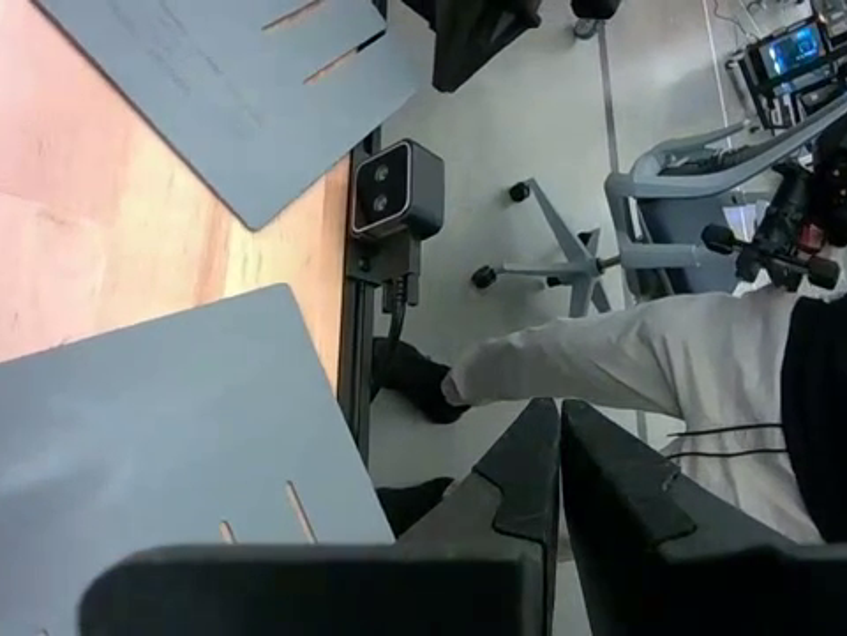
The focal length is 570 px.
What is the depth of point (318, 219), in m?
0.304
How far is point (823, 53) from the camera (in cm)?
390.6
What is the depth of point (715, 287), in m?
1.478
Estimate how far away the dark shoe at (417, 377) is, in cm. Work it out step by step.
Physical size ~ 10.3 cm
Endpoints: (404, 397), (430, 361)
Apparent size = sqrt((430 - 404)**2 + (397 - 361)**2) = 44 px
Depth = focal length * physical size / apparent size = 570 * 10.3 / 44 = 133.4 cm
